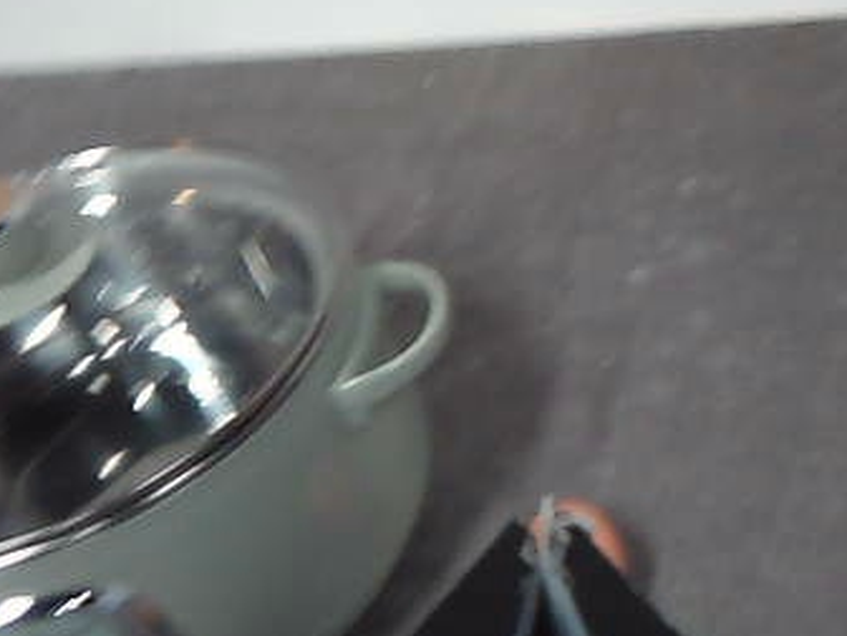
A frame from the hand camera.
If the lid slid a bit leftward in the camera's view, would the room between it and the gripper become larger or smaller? Larger.
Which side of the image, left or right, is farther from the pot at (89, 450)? Right.
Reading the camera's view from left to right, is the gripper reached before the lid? No.
